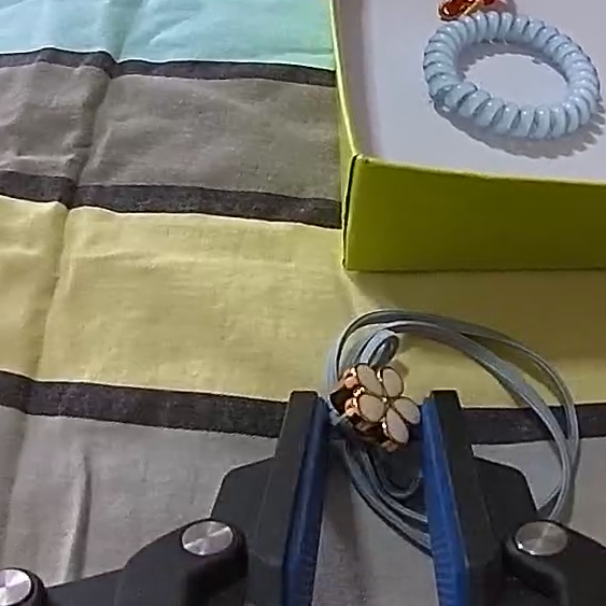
Q: To pick up the flower charm at 370,402, how wide is it across? Measure in centimetres.
A: 1.7 cm.
Q: what is distance of the flower charm at 370,402 to the camera
Measure in centimetres.
A: 12.2 cm.
